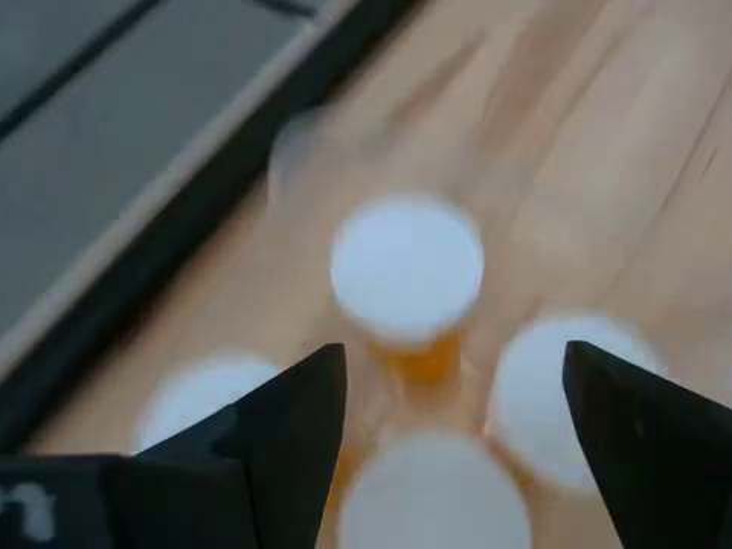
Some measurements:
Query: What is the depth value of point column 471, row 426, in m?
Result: 0.188 meters.
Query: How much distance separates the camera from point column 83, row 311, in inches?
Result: 8.5 inches.
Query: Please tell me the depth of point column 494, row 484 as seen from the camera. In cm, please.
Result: 11.5 centimeters.
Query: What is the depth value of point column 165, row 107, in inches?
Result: 55.9 inches.
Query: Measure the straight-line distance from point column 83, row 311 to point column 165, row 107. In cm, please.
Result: 136.7 centimeters.
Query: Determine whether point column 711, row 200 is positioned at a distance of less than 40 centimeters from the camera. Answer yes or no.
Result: Yes.
